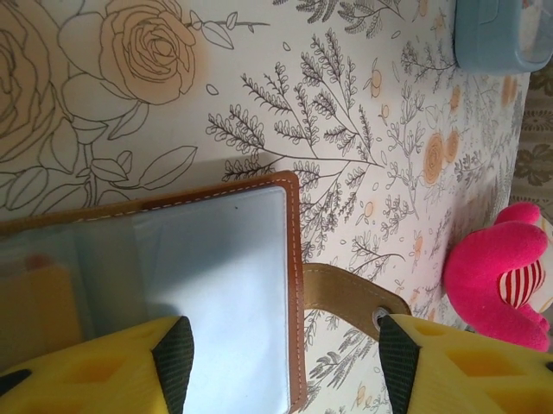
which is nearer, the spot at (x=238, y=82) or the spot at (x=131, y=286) the spot at (x=131, y=286)
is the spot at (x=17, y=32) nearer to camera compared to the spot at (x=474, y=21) yes
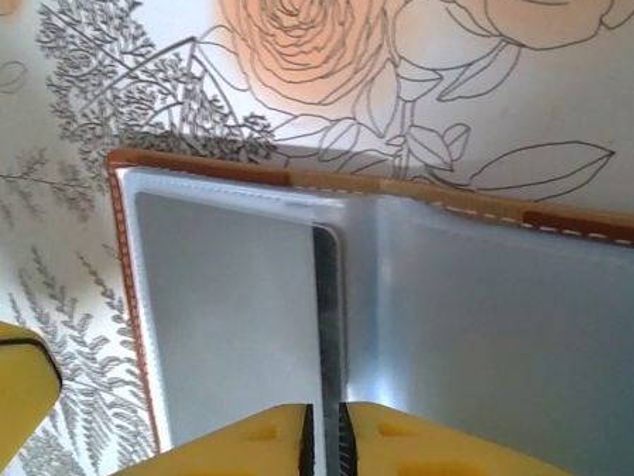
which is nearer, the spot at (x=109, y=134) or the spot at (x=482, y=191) the spot at (x=482, y=191)
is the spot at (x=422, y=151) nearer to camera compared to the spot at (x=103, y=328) yes
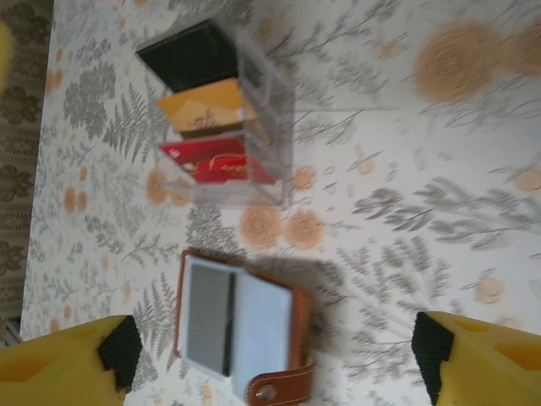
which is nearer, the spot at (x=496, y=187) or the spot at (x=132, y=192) the spot at (x=496, y=187)
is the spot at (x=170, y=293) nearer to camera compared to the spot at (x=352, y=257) no
